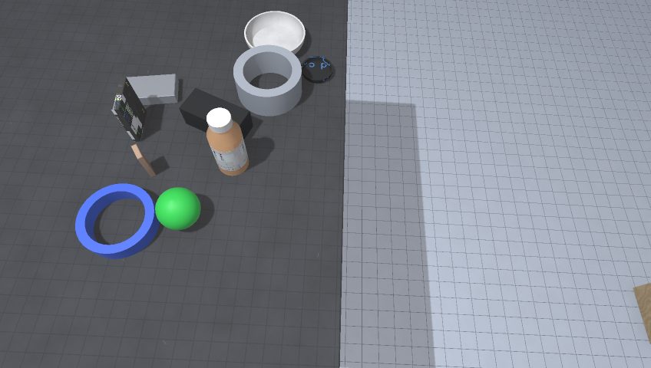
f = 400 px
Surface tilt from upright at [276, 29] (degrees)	88°
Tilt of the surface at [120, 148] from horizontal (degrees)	0°
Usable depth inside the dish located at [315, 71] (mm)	9 millimeters
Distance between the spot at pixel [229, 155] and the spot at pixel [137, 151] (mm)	125 millimeters
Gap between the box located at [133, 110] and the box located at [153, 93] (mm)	13 millimeters
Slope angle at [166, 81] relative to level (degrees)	0°
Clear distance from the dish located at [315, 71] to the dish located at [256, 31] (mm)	21 millimeters
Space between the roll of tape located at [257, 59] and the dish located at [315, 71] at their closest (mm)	8 millimeters
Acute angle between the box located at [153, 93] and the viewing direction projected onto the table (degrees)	78°
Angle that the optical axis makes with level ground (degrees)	63°
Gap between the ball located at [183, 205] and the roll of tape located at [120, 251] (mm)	5 millimeters
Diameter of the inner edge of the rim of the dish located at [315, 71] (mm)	49 millimeters
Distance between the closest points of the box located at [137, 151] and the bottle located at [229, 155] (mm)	90 millimeters
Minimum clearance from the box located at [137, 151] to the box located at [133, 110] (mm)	42 millimeters
